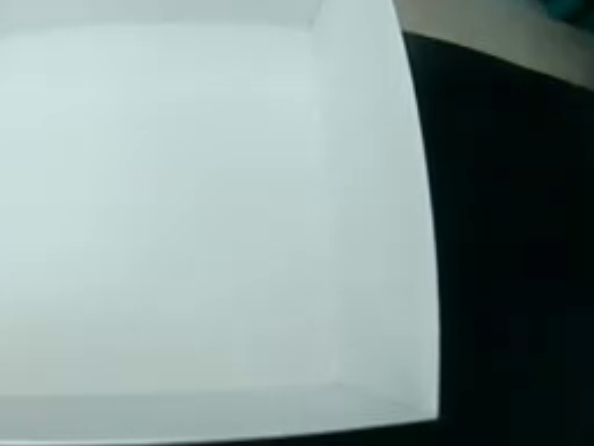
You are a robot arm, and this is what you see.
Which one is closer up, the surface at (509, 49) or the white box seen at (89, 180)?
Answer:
The white box seen at (89, 180)
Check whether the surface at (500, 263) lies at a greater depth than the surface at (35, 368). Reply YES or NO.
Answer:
YES
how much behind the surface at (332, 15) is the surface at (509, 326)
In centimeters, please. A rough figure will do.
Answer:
~6 cm
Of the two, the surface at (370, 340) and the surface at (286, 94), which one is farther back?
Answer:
The surface at (286, 94)
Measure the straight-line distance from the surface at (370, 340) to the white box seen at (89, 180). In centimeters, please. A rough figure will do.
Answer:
~22 cm
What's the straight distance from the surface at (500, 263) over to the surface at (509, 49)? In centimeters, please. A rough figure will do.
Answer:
~133 cm
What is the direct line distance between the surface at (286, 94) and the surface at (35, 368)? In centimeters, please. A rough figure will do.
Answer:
~28 cm
